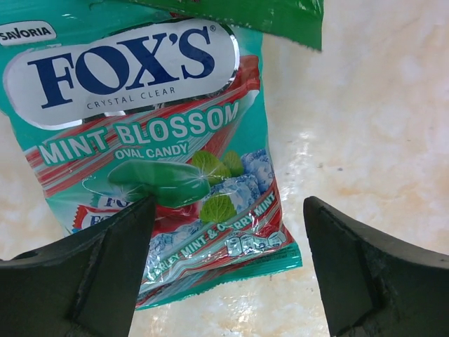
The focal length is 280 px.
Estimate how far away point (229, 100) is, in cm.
12.2
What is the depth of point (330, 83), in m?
0.156
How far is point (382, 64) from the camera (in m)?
0.158
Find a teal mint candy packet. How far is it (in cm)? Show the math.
Pixel: (131, 101)
Edges: (28, 162), (265, 121)
Apparent span = √((265 - 28)² + (162 - 121)²) = 241 px
Actual span ≈ 10.9 cm
Distance from the camera = focal length × actual span / apparent span = 280 × 10.9 / 241 = 12.7 cm
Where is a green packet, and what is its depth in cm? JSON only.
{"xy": [220, 10], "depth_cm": 11.0}
